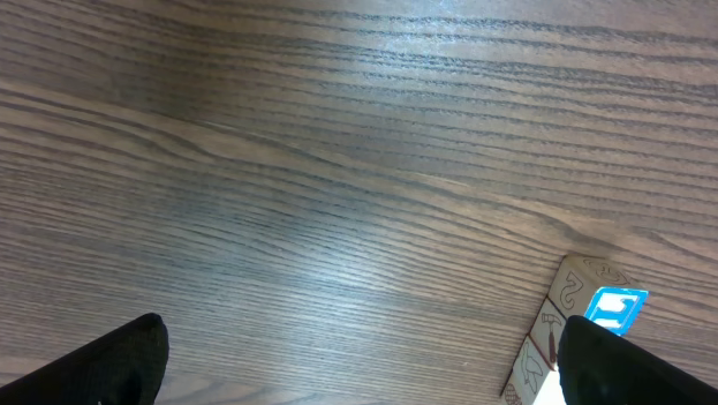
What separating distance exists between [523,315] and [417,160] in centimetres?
12.7

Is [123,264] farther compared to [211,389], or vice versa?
[211,389]

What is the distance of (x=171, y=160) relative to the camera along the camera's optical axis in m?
0.174

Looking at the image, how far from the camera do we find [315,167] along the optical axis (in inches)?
7.15

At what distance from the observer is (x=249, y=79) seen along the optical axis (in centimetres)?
16.2

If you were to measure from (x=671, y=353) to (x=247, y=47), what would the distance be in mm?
331

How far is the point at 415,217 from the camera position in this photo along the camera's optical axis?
7.78 inches

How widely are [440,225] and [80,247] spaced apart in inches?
7.36

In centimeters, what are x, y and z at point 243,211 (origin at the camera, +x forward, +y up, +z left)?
(18.8, -0.5, 5.8)

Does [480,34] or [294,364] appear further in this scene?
[294,364]

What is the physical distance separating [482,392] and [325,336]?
0.404ft

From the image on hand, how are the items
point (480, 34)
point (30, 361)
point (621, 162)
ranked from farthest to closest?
point (30, 361) > point (621, 162) > point (480, 34)

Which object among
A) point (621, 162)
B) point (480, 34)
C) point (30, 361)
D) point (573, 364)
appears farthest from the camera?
point (30, 361)

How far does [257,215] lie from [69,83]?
97 millimetres

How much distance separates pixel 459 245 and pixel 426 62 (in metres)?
0.098

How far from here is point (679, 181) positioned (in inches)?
7.94

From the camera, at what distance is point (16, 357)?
214mm

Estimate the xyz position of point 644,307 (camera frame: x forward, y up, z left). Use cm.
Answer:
(23.9, -6.7, -18.4)

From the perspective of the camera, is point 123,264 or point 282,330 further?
point 282,330

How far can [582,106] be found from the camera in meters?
0.180

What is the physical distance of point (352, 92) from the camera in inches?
6.63

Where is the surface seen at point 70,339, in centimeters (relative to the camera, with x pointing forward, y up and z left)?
(21.2, -7.9, 16.6)

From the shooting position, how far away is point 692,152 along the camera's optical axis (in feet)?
0.640
